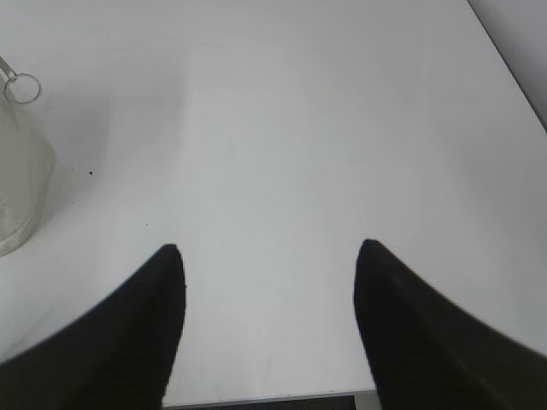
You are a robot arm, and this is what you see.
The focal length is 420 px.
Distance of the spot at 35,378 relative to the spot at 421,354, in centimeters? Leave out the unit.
6.2
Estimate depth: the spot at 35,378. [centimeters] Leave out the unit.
6.2
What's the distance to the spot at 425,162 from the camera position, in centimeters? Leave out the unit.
40.9
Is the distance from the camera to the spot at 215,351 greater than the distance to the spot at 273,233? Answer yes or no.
no
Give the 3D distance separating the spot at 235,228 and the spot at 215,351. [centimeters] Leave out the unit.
10.6
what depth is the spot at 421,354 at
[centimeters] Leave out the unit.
7.5
